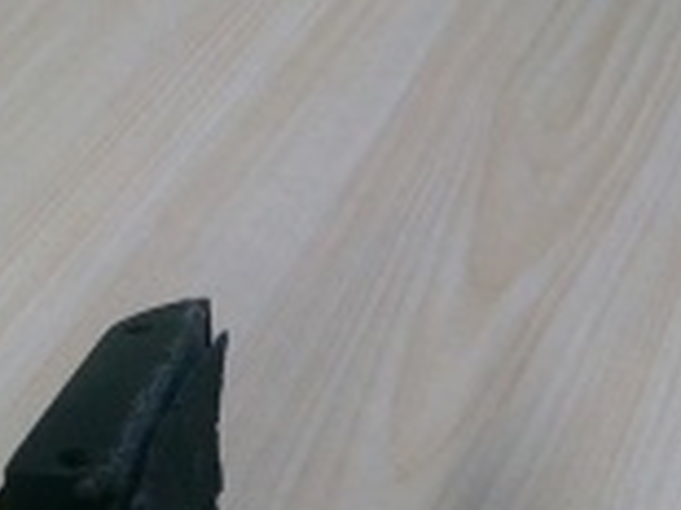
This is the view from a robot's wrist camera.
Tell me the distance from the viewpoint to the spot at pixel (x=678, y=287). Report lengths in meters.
0.192
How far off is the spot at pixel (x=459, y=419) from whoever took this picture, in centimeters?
17.2
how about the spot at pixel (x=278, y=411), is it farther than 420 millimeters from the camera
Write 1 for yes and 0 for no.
0
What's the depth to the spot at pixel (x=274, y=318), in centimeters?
18.5
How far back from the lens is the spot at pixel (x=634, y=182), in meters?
0.210
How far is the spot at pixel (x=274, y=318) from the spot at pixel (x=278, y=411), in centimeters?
2.0
